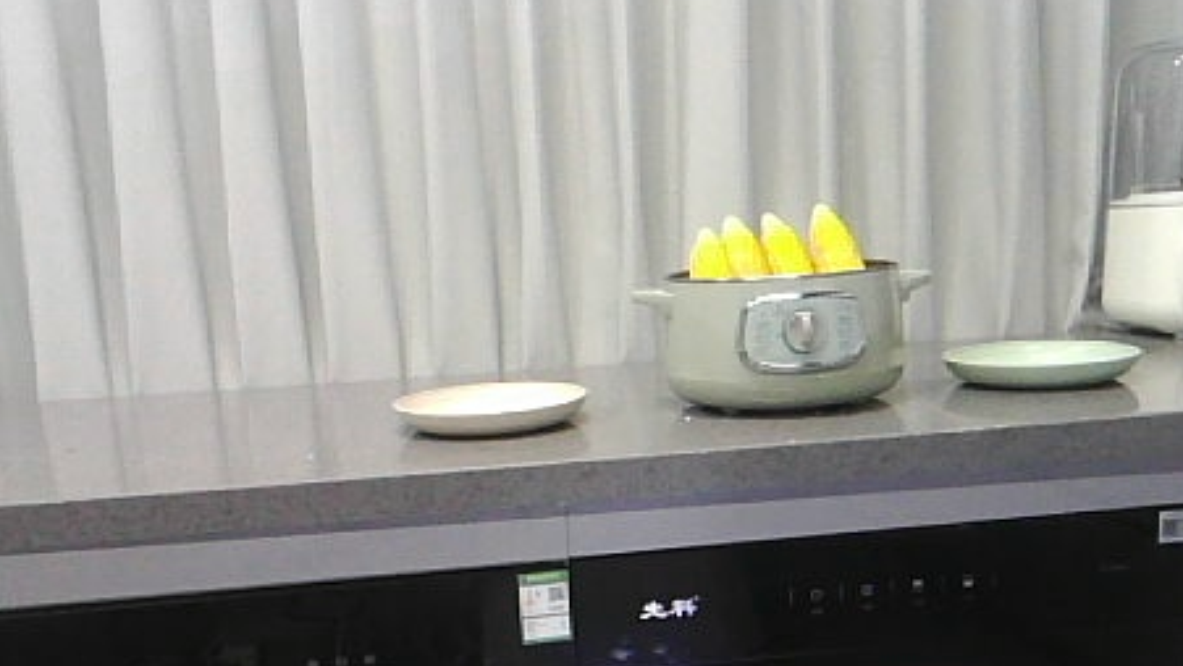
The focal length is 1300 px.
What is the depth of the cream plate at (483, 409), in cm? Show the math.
Physical size ~ 17.0 cm
Opposite edges: (403, 416), (580, 402)
Size in pixels = sqrt((580 - 403)**2 + (416 - 402)**2) = 178 px
Depth = focal length * physical size / size in pixels = 1300 * 17.0 / 178 = 124.2 cm
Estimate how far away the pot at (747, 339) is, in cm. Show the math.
Physical size ~ 24.8 cm
Opposite edges: (665, 345), (901, 329)
Size in pixels = sqrt((901 - 665)**2 + (345 - 329)**2) = 237 px
Depth = focal length * physical size / size in pixels = 1300 * 24.8 / 237 = 136.0 cm
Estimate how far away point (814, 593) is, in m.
1.176
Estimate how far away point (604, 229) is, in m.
1.696
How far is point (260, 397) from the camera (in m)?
1.596
